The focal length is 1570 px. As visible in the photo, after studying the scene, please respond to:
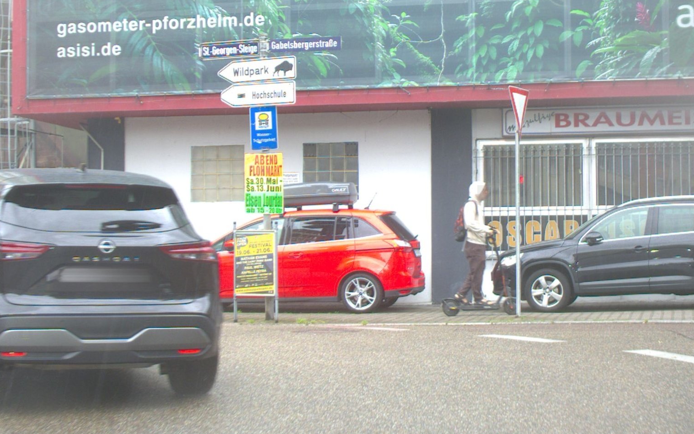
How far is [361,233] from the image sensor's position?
2251 centimetres

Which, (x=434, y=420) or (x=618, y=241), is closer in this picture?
(x=434, y=420)

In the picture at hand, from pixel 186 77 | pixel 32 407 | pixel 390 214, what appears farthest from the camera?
pixel 186 77

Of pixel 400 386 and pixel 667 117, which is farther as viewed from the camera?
pixel 667 117

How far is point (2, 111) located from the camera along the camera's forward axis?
36350mm

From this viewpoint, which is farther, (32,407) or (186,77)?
(186,77)

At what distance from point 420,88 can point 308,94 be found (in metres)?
3.85

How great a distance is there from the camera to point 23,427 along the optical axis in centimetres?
955

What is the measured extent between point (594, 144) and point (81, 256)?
57.1 feet

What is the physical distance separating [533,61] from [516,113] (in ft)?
4.21

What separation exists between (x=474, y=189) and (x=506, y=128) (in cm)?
406

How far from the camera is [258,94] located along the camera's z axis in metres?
22.6

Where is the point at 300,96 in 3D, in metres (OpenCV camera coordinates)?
(-0.67, -1.70, 22.28)

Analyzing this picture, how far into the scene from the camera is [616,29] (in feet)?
81.6

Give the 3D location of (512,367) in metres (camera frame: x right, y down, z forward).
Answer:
(1.37, 1.23, 13.00)

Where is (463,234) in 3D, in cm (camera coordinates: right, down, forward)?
(167, 25, 2252)

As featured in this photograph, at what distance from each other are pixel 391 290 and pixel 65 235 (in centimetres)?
1508

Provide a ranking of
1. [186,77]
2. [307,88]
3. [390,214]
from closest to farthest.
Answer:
[307,88], [390,214], [186,77]

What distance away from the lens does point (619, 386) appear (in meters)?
11.2

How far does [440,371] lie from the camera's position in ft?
40.8

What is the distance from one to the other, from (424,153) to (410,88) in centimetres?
145

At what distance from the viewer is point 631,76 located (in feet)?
81.5

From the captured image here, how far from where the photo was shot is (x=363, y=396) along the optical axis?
11.0m
